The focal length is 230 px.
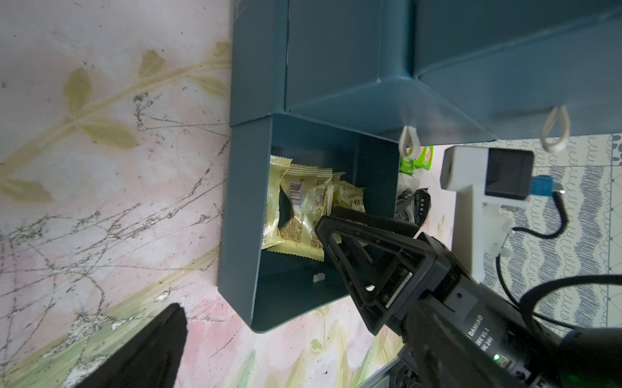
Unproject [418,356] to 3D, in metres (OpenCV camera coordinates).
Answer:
(0.041, 0.058, 0.095)

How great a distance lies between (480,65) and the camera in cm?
7.7

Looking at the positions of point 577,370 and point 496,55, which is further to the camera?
point 577,370

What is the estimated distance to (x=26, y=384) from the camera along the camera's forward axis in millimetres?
126

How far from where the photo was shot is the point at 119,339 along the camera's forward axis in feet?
0.51

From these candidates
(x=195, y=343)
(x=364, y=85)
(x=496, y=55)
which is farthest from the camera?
(x=195, y=343)

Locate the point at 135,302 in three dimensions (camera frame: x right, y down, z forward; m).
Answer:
(-0.121, 0.070, 0.158)

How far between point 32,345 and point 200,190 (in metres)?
0.12

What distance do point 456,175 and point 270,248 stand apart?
0.524 ft

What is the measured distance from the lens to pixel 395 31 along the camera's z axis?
0.09 meters

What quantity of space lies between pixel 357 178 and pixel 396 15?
23.3cm

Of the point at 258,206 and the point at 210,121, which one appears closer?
the point at 258,206

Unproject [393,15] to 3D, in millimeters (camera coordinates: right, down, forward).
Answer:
(31, -63, 87)

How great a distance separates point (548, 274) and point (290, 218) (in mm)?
720

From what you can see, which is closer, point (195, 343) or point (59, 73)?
point (59, 73)

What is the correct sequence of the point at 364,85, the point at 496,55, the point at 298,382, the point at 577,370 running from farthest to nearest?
the point at 298,382 > the point at 577,370 > the point at 364,85 > the point at 496,55

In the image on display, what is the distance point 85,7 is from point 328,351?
1.233 ft

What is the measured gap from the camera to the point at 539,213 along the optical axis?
62.1 centimetres

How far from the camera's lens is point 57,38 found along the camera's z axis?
12.1 centimetres

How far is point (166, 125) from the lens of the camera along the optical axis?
0.534ft

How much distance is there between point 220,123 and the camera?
0.625 feet

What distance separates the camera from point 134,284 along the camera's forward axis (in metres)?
0.16

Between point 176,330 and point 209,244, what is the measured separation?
0.357ft
